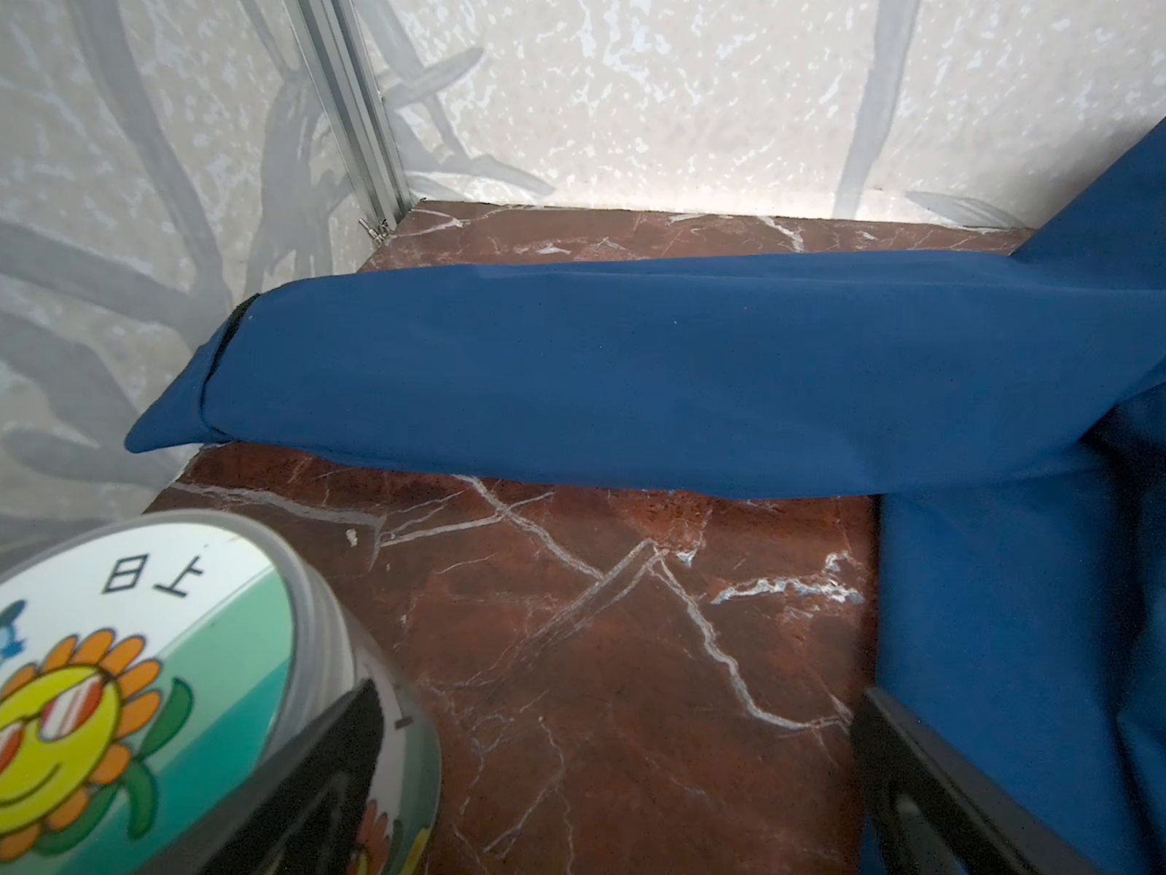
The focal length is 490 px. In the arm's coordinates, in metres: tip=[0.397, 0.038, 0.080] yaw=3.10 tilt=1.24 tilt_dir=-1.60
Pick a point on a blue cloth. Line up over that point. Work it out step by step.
Blue cloth: at (1067, 399)
Where the gripper would land: (620, 799)
Error right in the picture: about 0.169 m
Error up in the picture: about 0.106 m
Picture right, in the arm's axes = (cos(yaw), sin(yaw)) = (cos(3.10), sin(3.10)) = (-0.999, 0.042)
Picture up, in the arm's axes = (-sin(yaw), cos(yaw)) = (-0.042, -0.999)
Move = error right * picture right + error up * picture up = 0.169 * (-0.999, 0.042) + 0.106 * (-0.042, -0.999) = (-0.173, -0.099) m
Goal = tip + move = (0.397, 0.038) + (-0.173, -0.099) = (0.224, -0.061) m
Length of the move = sqrt((-0.173)^2 + (-0.099)^2) = 0.199 m
Lined up before the move (within 0.02 m)? 0.199 >= 0.02, so no
